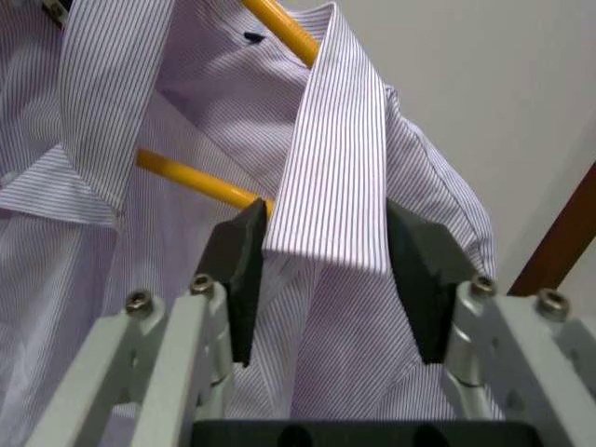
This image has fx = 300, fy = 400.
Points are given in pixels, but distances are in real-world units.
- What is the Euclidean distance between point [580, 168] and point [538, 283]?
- 16.7 centimetres
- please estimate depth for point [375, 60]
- 54.8 centimetres
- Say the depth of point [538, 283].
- 53.4 centimetres
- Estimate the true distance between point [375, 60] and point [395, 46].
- 3.7 centimetres
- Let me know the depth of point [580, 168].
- 52.5 centimetres
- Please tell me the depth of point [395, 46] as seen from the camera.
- 53.4 centimetres
